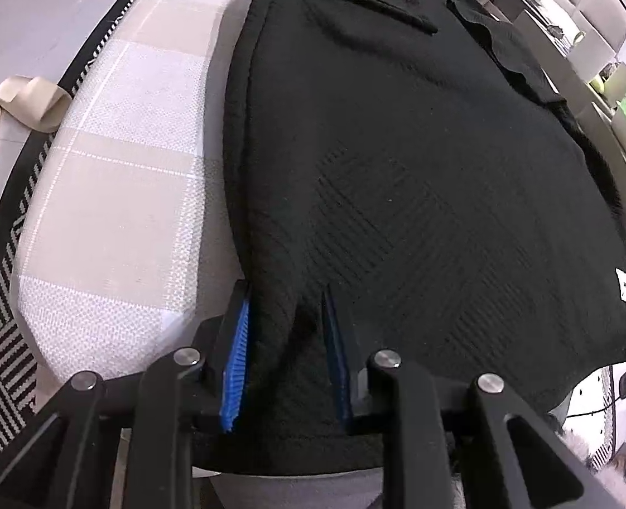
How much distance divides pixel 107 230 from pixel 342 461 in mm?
126

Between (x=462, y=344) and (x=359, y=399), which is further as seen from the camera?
(x=462, y=344)

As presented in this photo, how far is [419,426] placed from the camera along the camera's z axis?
61 millimetres

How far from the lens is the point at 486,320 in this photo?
17.3 centimetres

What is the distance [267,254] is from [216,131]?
0.253 feet

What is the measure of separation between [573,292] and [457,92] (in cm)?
20.3

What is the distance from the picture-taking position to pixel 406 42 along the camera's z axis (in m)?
0.264

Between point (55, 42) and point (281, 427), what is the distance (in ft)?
4.062

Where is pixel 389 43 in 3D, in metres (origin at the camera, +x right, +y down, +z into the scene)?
(0.068, -0.175, 0.247)

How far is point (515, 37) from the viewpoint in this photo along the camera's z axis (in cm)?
44.9

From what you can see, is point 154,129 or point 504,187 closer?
point 154,129

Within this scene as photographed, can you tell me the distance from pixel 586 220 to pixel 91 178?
1.417ft

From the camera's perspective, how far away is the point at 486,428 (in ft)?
0.198

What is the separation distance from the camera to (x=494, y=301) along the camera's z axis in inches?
7.17

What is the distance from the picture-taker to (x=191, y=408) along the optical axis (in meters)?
0.068

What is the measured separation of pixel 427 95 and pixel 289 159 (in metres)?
0.159

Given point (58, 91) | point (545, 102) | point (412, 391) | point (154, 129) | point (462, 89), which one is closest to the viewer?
point (412, 391)

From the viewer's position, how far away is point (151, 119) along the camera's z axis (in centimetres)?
15.0

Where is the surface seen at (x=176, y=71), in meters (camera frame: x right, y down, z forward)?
(-0.080, -0.105, 0.169)

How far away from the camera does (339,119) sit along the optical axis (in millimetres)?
190

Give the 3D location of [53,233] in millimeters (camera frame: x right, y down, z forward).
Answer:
(-101, -5, 108)

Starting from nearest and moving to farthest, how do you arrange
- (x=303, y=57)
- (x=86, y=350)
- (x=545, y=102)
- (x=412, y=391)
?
(x=412, y=391) < (x=86, y=350) < (x=303, y=57) < (x=545, y=102)
